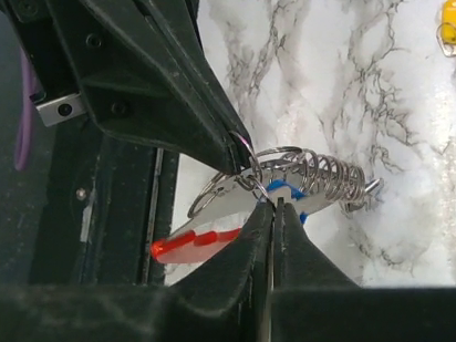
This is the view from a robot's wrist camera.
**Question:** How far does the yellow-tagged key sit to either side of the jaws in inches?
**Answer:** 6.1 inches right.

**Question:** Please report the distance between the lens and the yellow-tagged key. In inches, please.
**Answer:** 15.6 inches.

